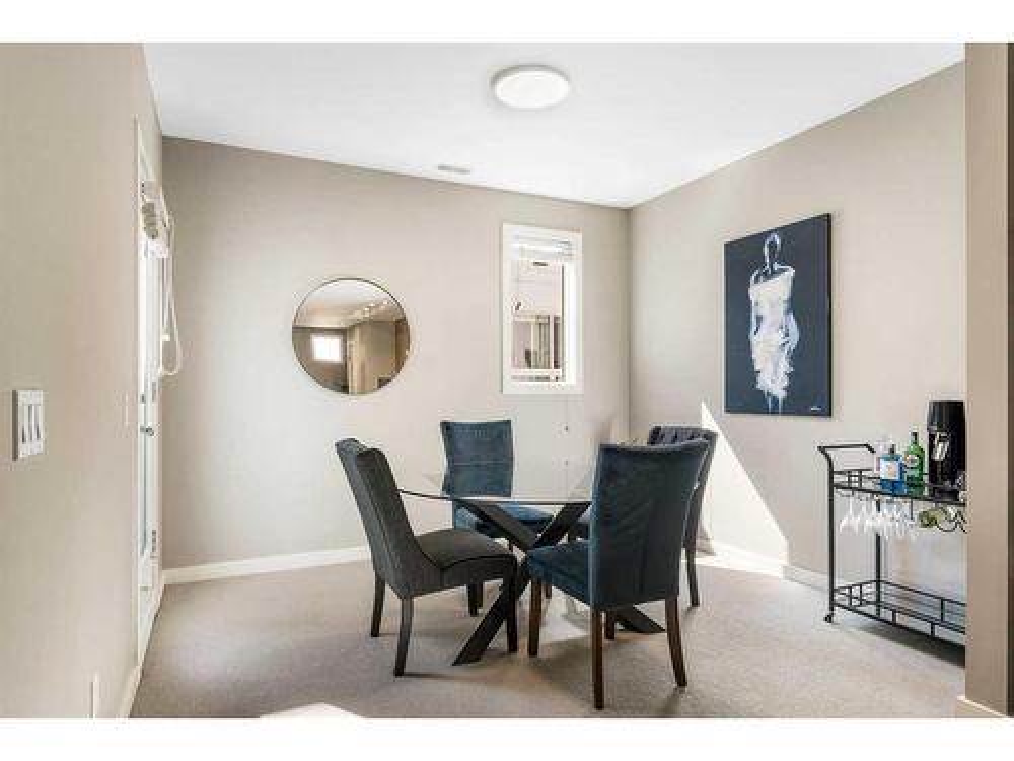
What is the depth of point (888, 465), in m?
2.791
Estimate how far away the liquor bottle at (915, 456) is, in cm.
282.2
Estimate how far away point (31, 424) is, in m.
1.119
